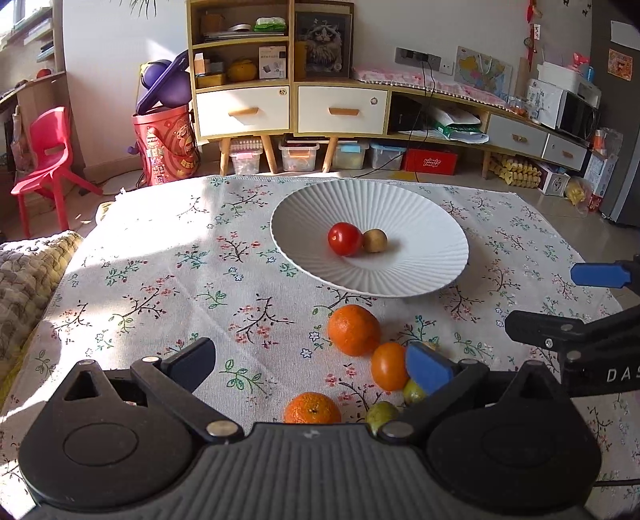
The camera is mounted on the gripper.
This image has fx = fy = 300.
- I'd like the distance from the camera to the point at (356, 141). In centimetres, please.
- 120.5 centimetres
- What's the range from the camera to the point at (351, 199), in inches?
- 14.5 inches
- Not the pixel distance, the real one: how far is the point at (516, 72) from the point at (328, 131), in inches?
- 50.3 inches
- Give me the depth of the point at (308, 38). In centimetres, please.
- 100.3 centimetres
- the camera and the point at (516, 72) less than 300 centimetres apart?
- yes
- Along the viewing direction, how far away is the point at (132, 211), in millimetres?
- 371 millimetres
